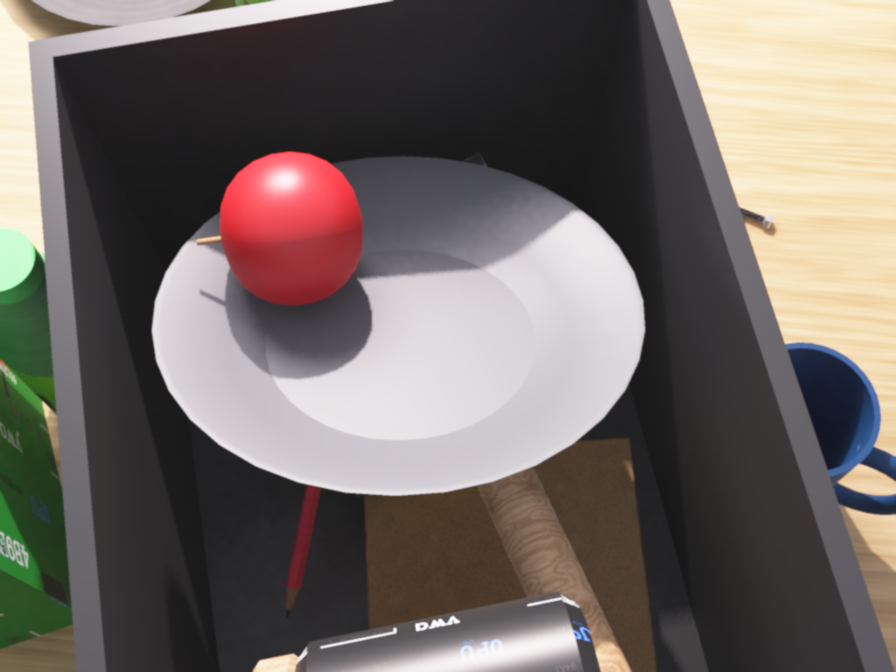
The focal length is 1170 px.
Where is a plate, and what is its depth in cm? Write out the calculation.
Pixel: (414, 339)
Edge pixels: (153, 325), (644, 325)
Size in the image = 644 − 153 = 491 px
True size ≈ 19.6 cm
Distance = focal length × true size ÷ size in the image = 1170 × 19.6 ÷ 491 = 46.7 cm
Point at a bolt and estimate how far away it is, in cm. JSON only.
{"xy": [758, 217], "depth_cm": 68.3}
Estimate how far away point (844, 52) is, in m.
0.733
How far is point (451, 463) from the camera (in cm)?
43.0
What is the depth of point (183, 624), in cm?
51.9
